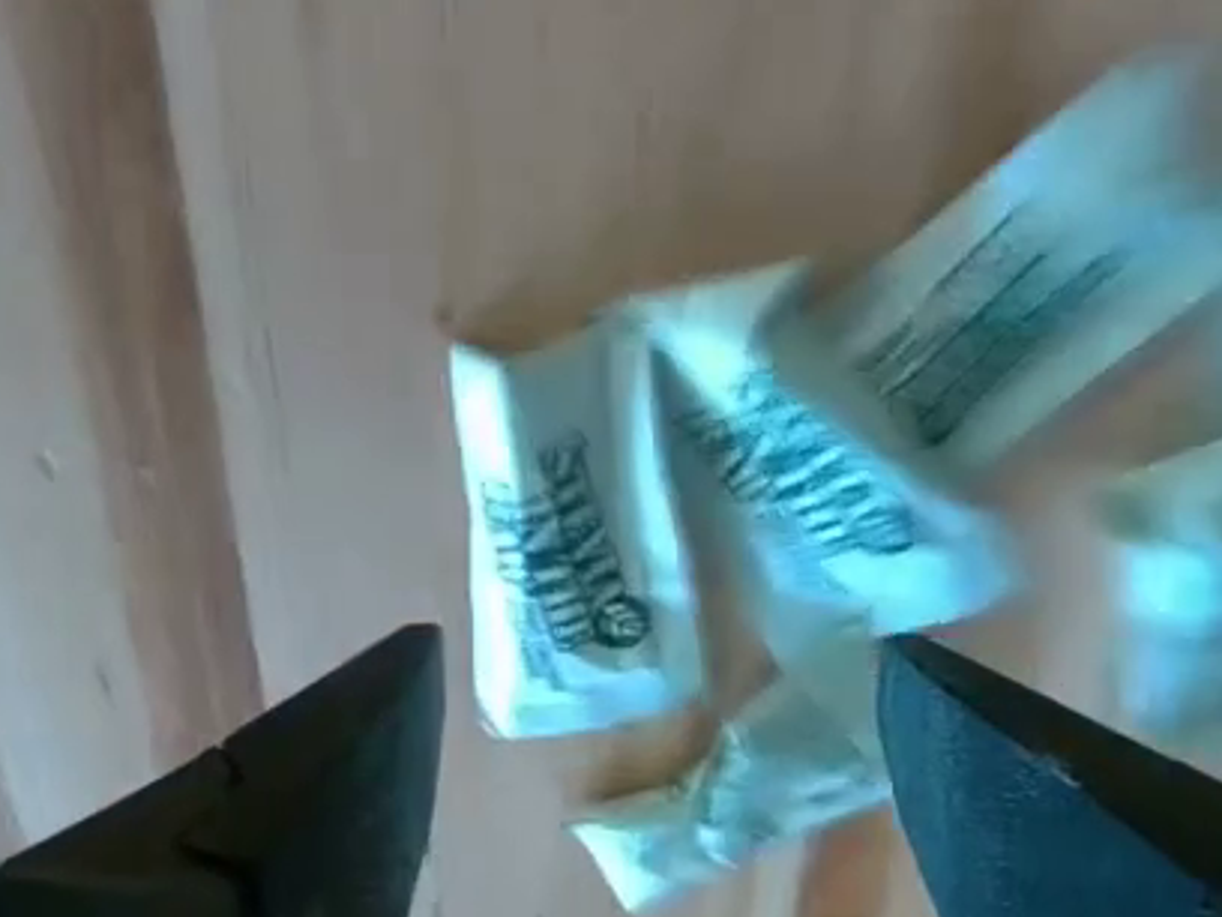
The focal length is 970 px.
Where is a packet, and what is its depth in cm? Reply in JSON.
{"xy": [576, 555], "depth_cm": 13.4}
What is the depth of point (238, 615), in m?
0.142
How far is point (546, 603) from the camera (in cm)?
13.7
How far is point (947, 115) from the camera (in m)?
0.112
